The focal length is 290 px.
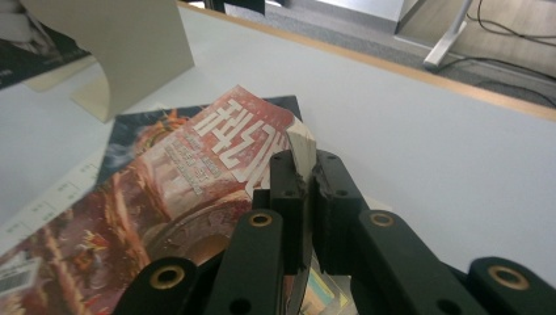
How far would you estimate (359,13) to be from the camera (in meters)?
1.632

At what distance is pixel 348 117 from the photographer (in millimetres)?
309

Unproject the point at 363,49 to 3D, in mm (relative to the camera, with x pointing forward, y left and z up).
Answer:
(1550, -472, 587)

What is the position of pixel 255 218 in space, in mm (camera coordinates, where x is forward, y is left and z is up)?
(72, 6, -16)

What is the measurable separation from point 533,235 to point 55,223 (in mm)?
359

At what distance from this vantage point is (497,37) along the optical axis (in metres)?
1.585

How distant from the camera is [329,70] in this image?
36.4cm

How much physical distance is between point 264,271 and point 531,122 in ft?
1.186

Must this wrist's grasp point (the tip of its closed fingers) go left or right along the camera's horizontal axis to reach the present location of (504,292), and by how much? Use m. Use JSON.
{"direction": "right", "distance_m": 0.032}

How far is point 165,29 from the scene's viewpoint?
0.327 metres

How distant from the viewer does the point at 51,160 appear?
0.938 feet

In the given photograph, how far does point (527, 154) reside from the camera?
0.877 feet

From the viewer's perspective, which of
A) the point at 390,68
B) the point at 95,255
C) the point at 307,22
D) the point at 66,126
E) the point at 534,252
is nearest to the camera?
the point at 95,255

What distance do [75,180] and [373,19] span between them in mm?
1742

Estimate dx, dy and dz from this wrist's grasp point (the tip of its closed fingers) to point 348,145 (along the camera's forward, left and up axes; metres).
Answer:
(0.172, -0.062, 0.018)

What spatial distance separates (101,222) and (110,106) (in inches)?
6.56

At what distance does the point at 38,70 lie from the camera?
382mm

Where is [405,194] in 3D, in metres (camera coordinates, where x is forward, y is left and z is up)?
(0.246, -0.111, -0.033)

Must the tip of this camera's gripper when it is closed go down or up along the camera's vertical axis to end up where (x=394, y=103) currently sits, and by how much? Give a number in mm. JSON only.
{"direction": "up", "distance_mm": 67}

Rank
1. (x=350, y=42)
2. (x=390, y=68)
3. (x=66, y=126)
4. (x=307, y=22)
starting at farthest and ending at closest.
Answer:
(x=307, y=22) → (x=350, y=42) → (x=390, y=68) → (x=66, y=126)

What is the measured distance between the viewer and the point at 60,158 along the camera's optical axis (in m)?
0.288

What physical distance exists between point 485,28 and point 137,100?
6.630ft

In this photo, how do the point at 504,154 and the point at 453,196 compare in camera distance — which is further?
the point at 504,154

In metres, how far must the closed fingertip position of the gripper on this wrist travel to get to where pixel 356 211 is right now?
0.039

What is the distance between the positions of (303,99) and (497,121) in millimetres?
205

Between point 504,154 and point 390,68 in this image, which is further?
point 390,68
